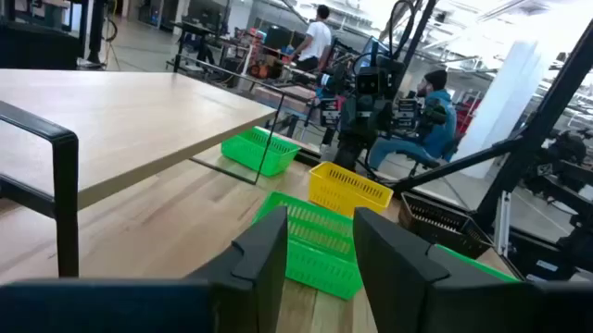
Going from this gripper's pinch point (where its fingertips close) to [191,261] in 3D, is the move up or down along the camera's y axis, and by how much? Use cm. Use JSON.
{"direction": "down", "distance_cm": 8.5}

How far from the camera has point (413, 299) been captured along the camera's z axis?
0.064m

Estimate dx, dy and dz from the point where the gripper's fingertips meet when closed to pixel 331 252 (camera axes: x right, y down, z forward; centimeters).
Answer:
(3.7, 10.2, 32.9)

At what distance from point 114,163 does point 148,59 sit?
3.271 m

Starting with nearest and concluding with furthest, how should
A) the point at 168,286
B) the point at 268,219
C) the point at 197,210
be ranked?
the point at 168,286
the point at 268,219
the point at 197,210

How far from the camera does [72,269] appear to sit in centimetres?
16.0

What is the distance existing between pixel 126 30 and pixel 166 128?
3.814 metres

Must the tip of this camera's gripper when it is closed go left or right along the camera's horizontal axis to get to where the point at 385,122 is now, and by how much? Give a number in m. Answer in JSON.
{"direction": "right", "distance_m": 0.156}

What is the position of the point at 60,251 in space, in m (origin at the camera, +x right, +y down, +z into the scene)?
(-0.121, 0.042, 0.151)

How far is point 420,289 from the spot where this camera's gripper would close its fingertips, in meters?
0.050

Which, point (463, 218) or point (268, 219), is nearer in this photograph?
point (268, 219)

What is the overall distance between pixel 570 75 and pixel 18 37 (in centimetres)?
329.6

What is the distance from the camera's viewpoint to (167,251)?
1.112 feet

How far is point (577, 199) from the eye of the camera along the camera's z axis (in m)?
0.737

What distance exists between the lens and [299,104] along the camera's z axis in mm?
1752

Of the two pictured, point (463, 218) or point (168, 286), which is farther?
point (463, 218)

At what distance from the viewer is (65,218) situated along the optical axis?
0.144 m

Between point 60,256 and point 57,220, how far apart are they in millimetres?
24

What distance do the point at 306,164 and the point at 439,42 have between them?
3.427 m

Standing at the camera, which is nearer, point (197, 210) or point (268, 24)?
point (197, 210)

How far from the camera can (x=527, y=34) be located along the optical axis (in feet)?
9.906

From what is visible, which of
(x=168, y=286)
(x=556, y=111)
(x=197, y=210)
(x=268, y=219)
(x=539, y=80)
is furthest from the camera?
(x=539, y=80)

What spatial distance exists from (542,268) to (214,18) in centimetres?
347.7

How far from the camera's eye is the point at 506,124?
3.178 m

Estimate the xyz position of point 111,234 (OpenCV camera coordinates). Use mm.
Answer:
(-209, 73, 333)

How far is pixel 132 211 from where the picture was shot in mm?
380

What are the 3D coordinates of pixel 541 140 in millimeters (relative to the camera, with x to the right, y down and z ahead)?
(513, -61, 626)
